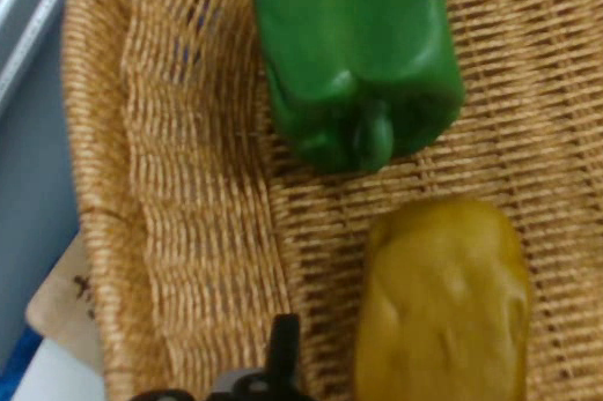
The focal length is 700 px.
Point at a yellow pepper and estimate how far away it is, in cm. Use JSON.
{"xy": [446, 314], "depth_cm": 20.9}
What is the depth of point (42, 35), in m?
0.446
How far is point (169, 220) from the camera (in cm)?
24.2
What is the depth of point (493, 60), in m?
0.277
